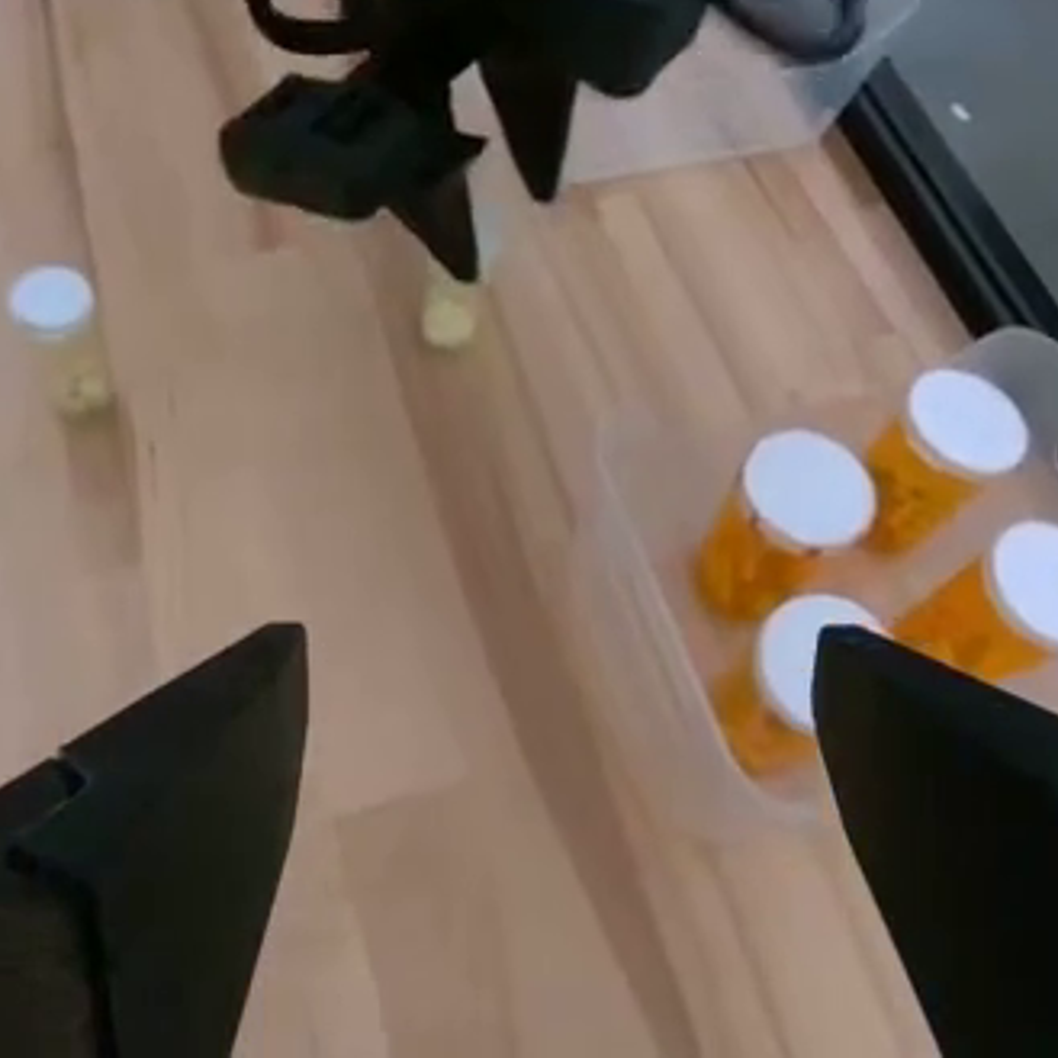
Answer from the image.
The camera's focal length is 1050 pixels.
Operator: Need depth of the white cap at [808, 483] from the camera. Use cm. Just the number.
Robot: 34.5
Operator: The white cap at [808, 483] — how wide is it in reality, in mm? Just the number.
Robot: 44
